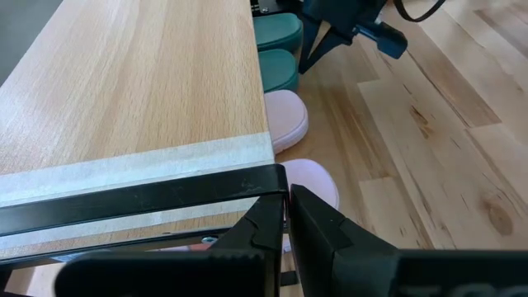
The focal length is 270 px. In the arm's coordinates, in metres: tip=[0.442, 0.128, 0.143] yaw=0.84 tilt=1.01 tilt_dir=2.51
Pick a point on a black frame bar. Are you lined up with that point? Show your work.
Black frame bar: at (165, 194)
Spot straight below the gripper: (305, 279)
Error right in the picture ≈ -0.051 m
Error up in the picture ≈ 0.001 m
Picture right, in the arm's axes = (cos(yaw), sin(yaw)) = (cos(0.84), sin(0.84)) = (0.667, 0.745)
Picture up, in the arm's axes = (-sin(yaw), cos(yaw)) = (-0.745, 0.667)
Move = error right * picture right + error up * picture up = -0.051 * (0.667, 0.745) + 0.001 * (-0.745, 0.667) = (-0.035, -0.037) m
New position = tip + move = (0.442, 0.128) + (-0.035, -0.037) = (0.407, 0.091) m
Length of the move = sqrt((-0.035)^2 + (-0.037)^2) = 0.051 m
Lined up (within 0.02 m)? 0.051 >= 0.02, so no
